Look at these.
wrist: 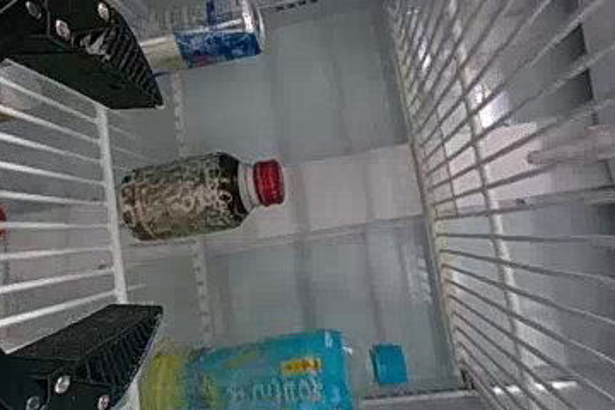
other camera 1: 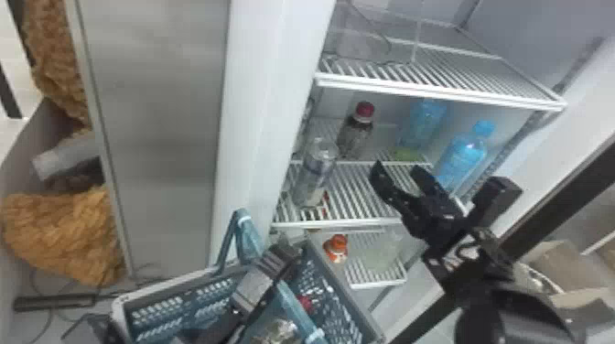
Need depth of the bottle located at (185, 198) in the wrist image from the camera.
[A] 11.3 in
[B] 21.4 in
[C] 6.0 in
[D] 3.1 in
A
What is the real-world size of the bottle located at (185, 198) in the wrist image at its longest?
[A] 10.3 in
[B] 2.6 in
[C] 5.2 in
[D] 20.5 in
C
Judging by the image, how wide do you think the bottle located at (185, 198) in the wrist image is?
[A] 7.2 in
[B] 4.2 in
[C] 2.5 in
C
